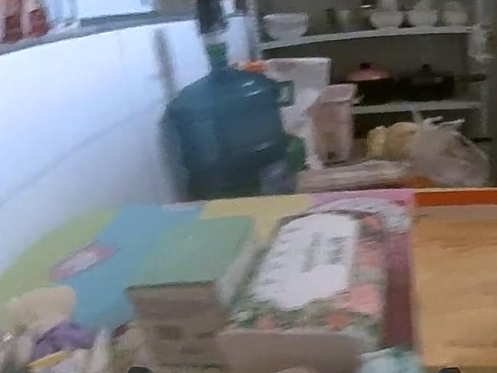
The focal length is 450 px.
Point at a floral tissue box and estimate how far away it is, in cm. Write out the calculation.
Location: (309, 307)
Opposite edges: (235, 301), (384, 301)
Size in pixels = 384 - 235 = 149 px
True size ≈ 8.3 cm
Depth = focal length · true size / size in pixels = 450 · 8.3 / 149 = 25.1 cm
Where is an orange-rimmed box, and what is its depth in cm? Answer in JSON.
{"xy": [466, 234], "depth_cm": 38.0}
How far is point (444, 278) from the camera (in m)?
0.331
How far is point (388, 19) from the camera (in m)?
1.697
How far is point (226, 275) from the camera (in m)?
0.259
